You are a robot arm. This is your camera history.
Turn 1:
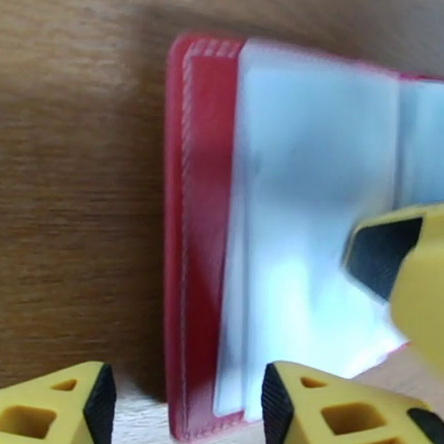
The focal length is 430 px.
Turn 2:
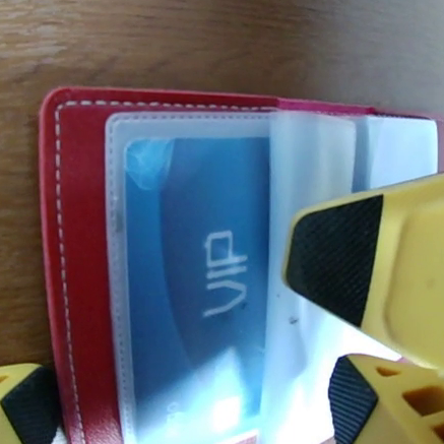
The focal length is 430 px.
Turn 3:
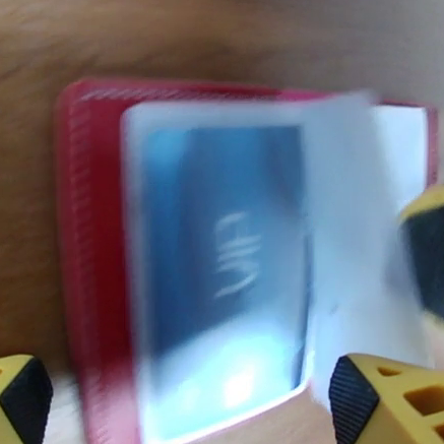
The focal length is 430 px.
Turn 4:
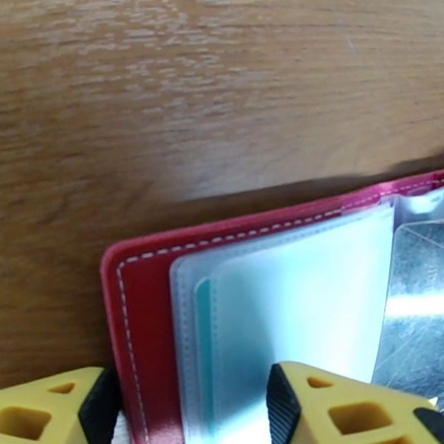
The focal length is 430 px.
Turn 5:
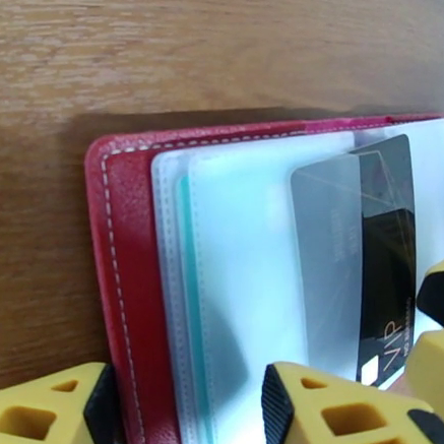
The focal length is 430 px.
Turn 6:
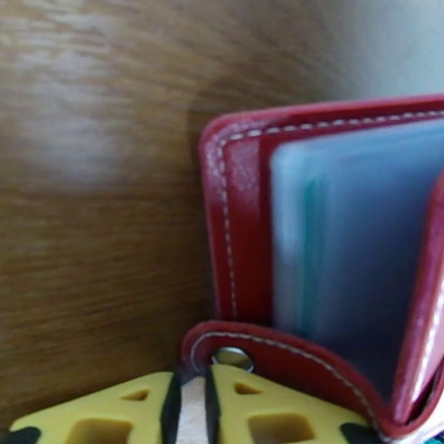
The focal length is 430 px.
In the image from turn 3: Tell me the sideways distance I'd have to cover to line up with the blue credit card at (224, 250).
right 5 mm
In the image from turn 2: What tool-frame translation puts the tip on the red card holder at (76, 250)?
left 24 mm, up 35 mm and forward 2 mm
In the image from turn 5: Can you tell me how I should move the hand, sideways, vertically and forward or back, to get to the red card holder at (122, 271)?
left 17 mm, up 28 mm and forward 5 mm
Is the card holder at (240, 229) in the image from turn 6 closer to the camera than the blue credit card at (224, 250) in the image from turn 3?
yes
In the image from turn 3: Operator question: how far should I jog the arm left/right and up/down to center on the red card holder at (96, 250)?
left 24 mm and up 26 mm
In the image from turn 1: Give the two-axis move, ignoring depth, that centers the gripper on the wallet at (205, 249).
left 0 mm and up 23 mm
